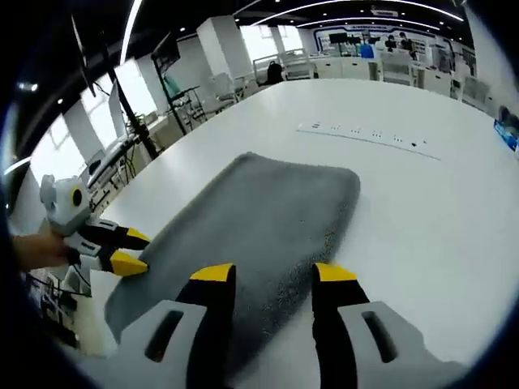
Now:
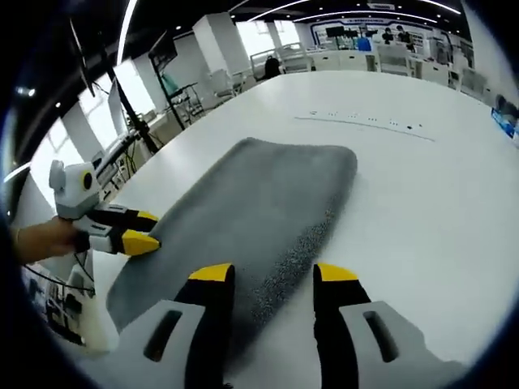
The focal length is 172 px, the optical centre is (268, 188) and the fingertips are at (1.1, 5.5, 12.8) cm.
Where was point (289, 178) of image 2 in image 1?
[289, 202]
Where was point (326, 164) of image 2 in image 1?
[327, 186]
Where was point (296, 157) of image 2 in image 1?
[297, 178]
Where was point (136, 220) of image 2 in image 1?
[126, 238]
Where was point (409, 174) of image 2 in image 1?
[412, 196]
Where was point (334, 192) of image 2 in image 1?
[335, 218]
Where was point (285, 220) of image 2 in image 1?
[285, 245]
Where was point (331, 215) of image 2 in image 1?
[330, 245]
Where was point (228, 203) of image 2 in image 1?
[227, 224]
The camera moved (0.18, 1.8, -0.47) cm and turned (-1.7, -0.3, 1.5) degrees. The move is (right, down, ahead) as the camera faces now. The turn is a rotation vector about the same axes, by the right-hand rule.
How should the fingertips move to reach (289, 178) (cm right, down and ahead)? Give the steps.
Same point in image 1: (289, 202)
Lens distortion: small
Corrected for the turn = (289, 202) rotated by (1.7, 0.3, -1.5) degrees = (290, 196)
Disparity in y = 196 - 178 = 18 px
Pixels from centre = 196 - 188 = 8 px
Depth = (focal length * move down - pixels from centre * move ahead) / disparity = (172 * 1.8 - 8 * (-0.47)) / 18 = (309.6 - (-3.76)) / 18 = 313.36 / 18 = 17.4 cm
Right of the camera = (x - centre x) * depth / focal length = (289 - 268) * 17.4 / 172 = 2.1 cm
Down from the camera = (y - centre y) * depth / focal length = (178 - 188) * 17.4 / 172 = -1.0 cm
From the fingertips = (right, down, depth) - fingertips = (2.1, -1.0, 17.4) - (1.1, 5.5, 12.8) = (1.0, -6.5, 4.6) cm
Is that point where the fingertips would close? no
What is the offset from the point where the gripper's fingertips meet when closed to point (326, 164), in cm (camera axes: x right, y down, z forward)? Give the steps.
Same point in image 1: (327, 186)
Lens distortion: too large to triangulate
Depth ≈ 17.2 cm
Right of the camera ≈ 6.0 cm
Down from the camera ≈ -2.6 cm
From the fingertips = (right, down, depth) - fingertips = (6.0, -2.6, 17.2) - (1.1, 5.5, 12.8) = (4.9, -8.1, 4.4) cm
Is that point where the fingertips would close? no
